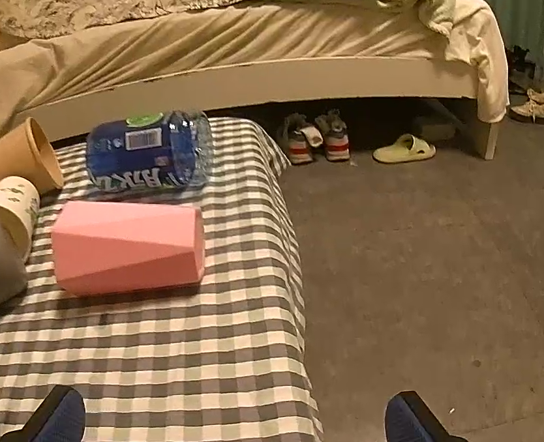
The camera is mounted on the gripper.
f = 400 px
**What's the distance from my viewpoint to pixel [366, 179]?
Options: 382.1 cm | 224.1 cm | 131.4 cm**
131.4 cm

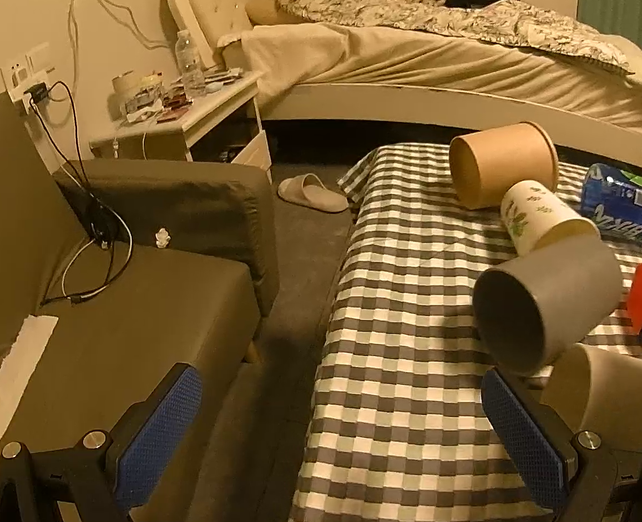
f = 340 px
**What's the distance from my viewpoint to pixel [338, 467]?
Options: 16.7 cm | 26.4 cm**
16.7 cm

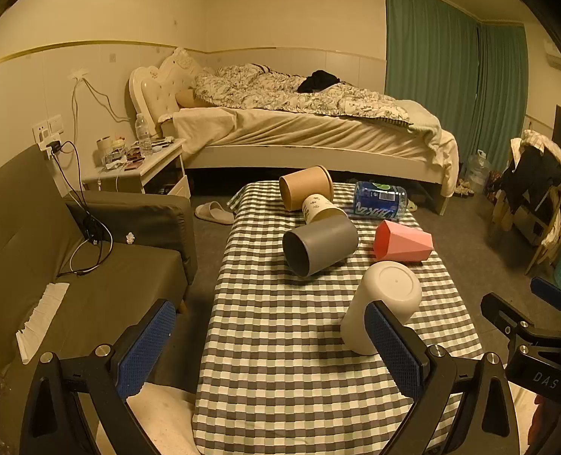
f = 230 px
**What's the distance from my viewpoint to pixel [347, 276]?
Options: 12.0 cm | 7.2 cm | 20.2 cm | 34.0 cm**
34.0 cm

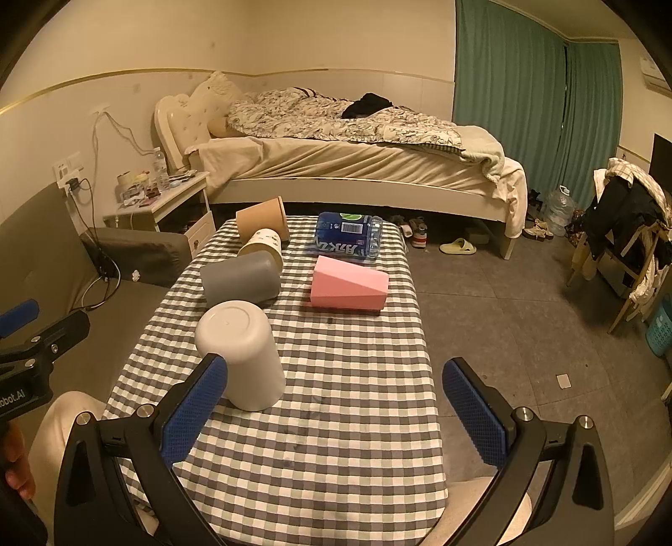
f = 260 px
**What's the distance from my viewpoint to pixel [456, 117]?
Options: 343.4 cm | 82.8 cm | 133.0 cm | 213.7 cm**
213.7 cm

